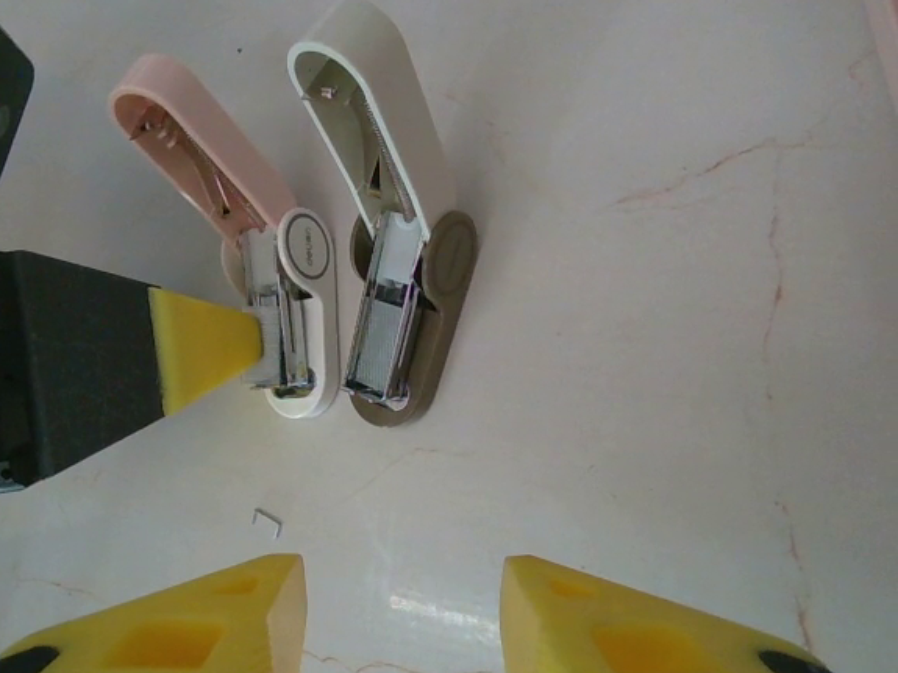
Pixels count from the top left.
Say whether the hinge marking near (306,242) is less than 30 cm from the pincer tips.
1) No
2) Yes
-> 2)
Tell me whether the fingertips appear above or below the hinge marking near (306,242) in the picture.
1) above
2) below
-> 2)
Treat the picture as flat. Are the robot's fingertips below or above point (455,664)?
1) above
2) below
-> 1)
